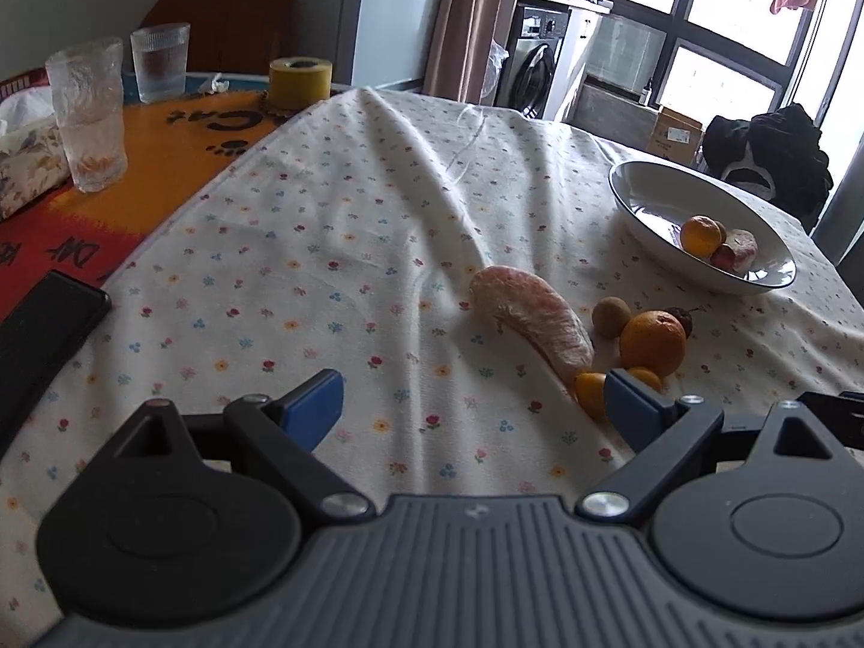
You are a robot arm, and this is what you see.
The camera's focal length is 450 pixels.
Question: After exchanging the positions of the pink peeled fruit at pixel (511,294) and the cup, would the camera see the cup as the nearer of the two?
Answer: yes

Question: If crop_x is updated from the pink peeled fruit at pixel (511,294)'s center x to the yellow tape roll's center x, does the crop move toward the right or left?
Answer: left

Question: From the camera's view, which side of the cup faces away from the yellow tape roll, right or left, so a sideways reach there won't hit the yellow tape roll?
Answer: left

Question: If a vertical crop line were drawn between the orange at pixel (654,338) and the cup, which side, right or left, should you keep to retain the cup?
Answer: left

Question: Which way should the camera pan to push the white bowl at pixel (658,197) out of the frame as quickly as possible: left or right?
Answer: left

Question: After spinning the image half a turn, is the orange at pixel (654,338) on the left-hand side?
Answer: yes

